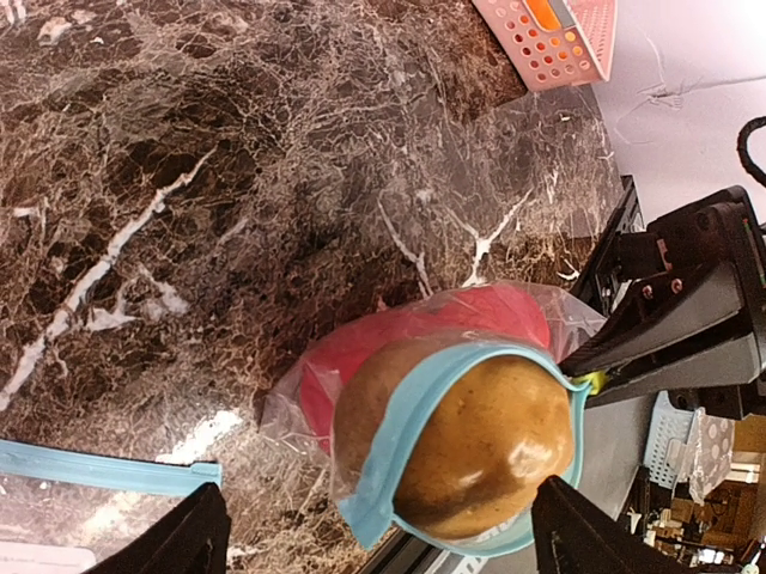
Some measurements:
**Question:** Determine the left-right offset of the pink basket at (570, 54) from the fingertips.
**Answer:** Right 16.9 cm.

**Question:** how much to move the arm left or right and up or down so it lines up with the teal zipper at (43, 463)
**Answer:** Left 13.3 cm, then down 2.3 cm.

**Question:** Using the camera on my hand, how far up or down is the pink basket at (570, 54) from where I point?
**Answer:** Up 15.7 cm.

